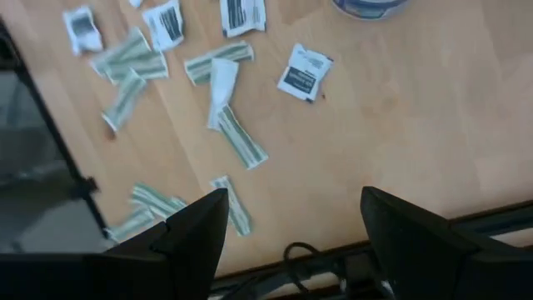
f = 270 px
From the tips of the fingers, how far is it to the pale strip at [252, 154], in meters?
0.243
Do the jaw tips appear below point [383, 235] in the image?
no
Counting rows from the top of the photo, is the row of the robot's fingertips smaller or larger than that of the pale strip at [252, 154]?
larger
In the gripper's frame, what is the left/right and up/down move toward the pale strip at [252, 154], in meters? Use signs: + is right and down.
(-0.029, 0.071)
